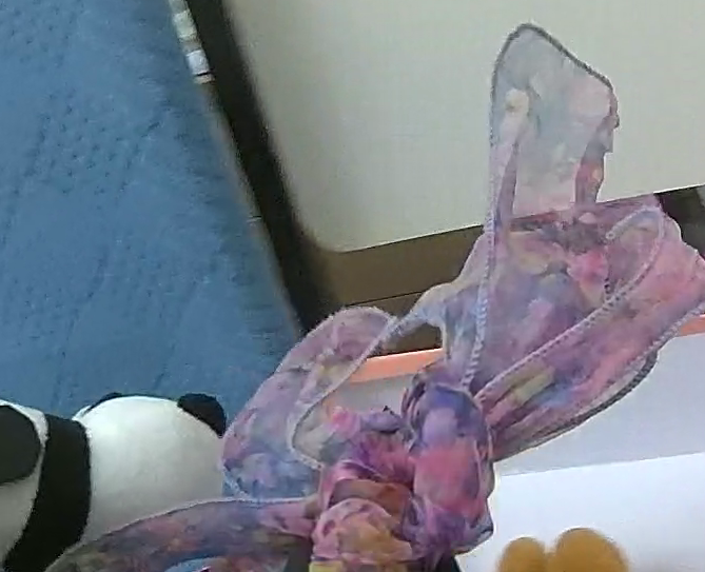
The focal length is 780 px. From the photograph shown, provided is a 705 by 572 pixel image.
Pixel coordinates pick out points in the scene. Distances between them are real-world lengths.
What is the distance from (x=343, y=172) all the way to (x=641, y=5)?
18.4cm

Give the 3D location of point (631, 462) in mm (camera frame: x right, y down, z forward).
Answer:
(176, 109, 468)

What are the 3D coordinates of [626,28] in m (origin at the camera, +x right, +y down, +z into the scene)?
(0.140, -0.136, 0.380)

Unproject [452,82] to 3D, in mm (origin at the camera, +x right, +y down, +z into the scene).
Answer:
(52, -107, 405)

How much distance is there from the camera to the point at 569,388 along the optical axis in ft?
0.41

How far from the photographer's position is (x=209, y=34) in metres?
0.39

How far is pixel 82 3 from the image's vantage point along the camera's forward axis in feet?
1.16

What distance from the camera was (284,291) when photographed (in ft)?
1.45

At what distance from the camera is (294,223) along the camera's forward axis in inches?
17.30

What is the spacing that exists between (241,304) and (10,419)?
259 mm

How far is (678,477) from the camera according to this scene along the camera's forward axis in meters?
0.45

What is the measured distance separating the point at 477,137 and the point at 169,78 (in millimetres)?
164

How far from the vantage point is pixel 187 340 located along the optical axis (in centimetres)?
44.6

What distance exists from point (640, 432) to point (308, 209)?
9.47 inches

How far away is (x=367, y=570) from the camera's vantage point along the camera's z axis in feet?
0.35

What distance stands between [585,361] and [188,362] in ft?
1.17

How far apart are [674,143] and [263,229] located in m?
0.23

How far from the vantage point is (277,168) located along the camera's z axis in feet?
1.40
